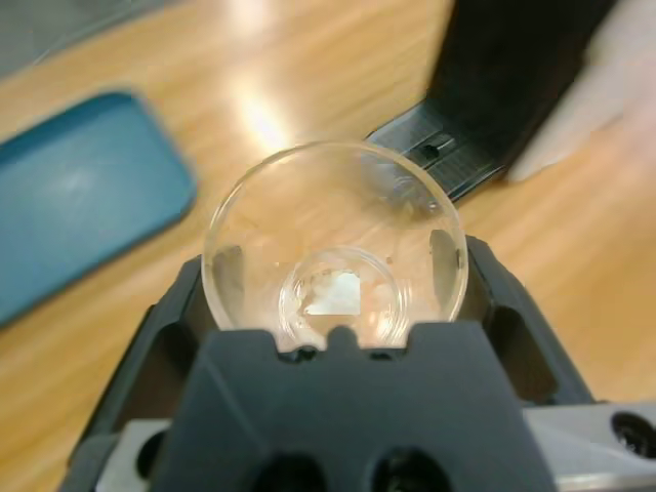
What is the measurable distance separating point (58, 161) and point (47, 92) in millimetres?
109

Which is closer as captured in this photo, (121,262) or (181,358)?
(181,358)

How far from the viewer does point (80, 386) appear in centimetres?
18.4

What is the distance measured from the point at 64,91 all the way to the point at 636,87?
51.2cm

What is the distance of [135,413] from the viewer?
0.218 ft

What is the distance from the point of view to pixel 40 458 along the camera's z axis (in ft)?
0.548

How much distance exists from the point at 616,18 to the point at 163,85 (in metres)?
0.344

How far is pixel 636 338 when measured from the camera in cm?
19.1

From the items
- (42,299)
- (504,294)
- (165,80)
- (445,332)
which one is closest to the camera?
(445,332)

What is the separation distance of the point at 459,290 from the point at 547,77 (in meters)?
0.148

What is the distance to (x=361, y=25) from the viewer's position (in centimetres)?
33.2

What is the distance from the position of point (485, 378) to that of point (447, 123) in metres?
0.231

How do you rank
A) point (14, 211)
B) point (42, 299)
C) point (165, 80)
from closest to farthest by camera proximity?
point (42, 299), point (14, 211), point (165, 80)

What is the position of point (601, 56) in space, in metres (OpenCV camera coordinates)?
(0.129, -0.101, 0.142)

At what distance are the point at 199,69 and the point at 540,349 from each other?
369mm

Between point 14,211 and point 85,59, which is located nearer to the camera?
point 14,211

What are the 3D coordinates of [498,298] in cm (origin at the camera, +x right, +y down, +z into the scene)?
(4.4, 0.9, 8.2)

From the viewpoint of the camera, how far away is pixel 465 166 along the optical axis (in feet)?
0.715

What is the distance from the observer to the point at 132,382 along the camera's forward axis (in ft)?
0.222

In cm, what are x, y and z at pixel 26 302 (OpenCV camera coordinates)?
(-20.5, 2.5, 19.7)

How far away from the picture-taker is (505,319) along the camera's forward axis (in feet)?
0.266

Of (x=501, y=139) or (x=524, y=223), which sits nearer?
(x=501, y=139)

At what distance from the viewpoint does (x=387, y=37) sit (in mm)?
322
